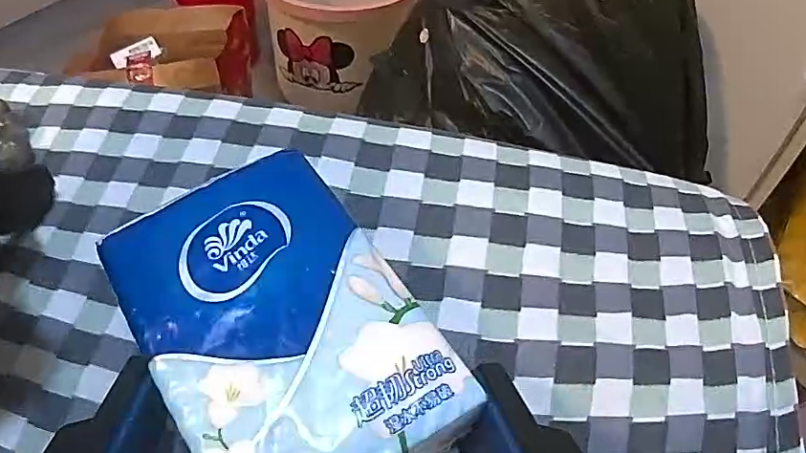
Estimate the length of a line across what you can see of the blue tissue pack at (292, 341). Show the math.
Actual span ≈ 5.0 cm
Opposite edges: (169, 409), (401, 282)
Span in pixels = √((401 - 169)² + (409 - 282)²) = 264 px
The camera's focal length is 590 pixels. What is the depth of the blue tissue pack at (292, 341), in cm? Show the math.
Depth = focal length · actual span / span in pixels = 590 · 5.0 / 264 = 11.2 cm
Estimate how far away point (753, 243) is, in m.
0.14
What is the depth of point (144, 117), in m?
0.19
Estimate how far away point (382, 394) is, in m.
0.10
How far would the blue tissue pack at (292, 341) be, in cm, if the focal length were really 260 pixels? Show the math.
Depth = focal length · actual span / span in pixels = 260 · 5.0 / 264 = 4.9 cm
